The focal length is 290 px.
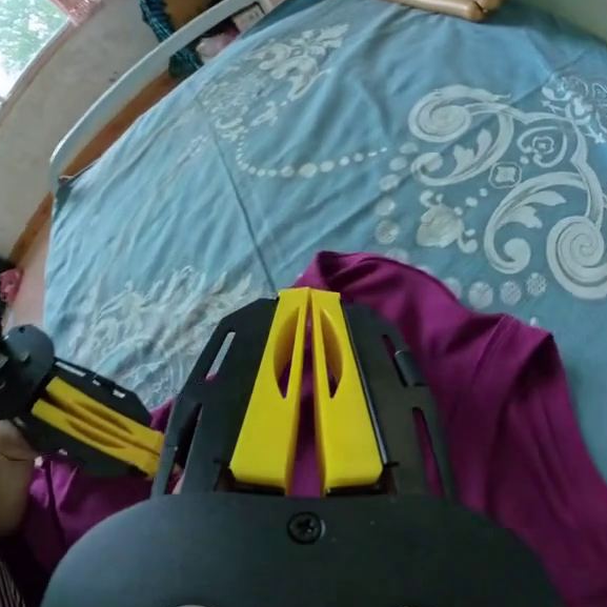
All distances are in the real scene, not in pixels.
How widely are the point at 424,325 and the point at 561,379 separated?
0.10 m

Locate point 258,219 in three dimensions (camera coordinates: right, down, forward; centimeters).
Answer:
(-4.6, -8.6, 29.0)

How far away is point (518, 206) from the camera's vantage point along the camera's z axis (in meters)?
0.19

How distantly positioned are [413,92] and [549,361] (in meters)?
0.30

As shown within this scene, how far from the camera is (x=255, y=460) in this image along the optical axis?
2.42 inches

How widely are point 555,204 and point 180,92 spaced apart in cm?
70.0

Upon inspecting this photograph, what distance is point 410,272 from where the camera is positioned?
0.20 m

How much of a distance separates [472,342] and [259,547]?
0.17 m

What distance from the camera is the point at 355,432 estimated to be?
6.8 cm

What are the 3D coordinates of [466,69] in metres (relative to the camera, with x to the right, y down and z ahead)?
(0.199, -0.285, 0.258)

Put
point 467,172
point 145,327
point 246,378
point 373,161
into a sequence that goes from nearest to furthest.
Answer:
point 246,378
point 467,172
point 373,161
point 145,327

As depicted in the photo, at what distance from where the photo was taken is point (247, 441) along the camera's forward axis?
0.214ft

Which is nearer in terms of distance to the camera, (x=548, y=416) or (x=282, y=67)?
(x=548, y=416)

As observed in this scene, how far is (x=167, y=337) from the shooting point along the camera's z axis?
28.9 centimetres

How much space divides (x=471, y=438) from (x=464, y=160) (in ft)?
0.73

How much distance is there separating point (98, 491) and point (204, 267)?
308mm

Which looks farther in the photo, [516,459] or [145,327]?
[145,327]

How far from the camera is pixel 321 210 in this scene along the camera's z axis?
0.26 m

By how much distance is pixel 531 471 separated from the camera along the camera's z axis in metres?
0.14

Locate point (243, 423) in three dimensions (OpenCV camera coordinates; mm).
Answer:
(-15, 30, 69)

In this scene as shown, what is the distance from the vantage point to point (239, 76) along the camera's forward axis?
43.4 centimetres

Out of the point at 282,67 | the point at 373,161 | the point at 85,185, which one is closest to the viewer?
the point at 373,161

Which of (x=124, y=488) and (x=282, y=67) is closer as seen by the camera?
(x=124, y=488)
